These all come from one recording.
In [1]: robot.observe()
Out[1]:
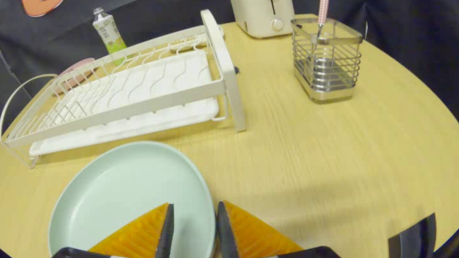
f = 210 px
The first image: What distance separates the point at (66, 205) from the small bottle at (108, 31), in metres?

0.510

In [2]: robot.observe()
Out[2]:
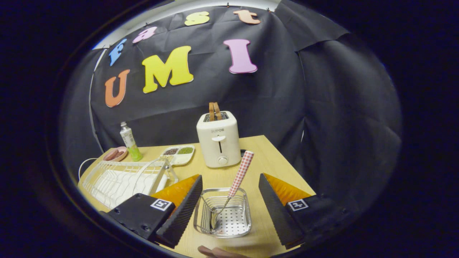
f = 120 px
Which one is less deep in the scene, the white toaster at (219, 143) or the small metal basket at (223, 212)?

small metal basket

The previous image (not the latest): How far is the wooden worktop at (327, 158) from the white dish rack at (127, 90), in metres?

0.376

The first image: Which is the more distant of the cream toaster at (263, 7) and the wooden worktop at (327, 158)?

cream toaster

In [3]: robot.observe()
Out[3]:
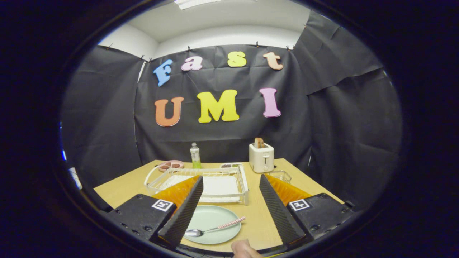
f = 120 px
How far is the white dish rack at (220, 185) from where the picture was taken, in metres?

0.494

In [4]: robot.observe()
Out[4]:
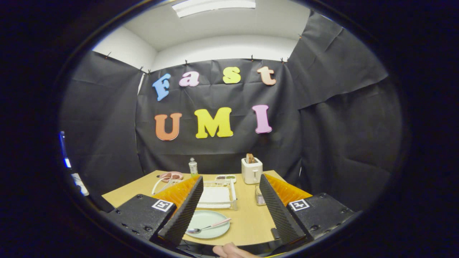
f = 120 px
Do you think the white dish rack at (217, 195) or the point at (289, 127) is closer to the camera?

white dish rack at (217, 195)

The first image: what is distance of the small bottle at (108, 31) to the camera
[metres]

0.436

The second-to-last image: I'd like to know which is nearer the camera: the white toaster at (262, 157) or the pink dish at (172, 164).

white toaster

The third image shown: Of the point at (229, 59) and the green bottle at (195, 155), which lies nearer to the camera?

green bottle at (195, 155)

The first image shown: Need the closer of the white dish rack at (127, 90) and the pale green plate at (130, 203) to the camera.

pale green plate

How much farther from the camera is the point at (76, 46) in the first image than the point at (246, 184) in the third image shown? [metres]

0.293

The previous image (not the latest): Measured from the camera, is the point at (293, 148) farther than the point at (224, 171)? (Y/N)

Y

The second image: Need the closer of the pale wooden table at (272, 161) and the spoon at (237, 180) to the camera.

spoon

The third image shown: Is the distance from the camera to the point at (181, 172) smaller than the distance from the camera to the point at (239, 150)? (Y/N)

Y

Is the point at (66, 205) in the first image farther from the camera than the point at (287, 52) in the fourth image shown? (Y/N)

N

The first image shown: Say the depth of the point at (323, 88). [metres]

0.258

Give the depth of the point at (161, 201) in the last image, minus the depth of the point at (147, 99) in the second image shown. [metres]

-0.487

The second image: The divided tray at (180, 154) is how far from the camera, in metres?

0.445

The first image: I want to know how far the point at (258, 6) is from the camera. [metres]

0.392

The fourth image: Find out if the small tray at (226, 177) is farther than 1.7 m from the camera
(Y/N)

N

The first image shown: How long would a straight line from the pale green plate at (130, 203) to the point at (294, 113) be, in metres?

0.237

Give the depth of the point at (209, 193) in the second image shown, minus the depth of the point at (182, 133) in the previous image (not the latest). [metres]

-0.712

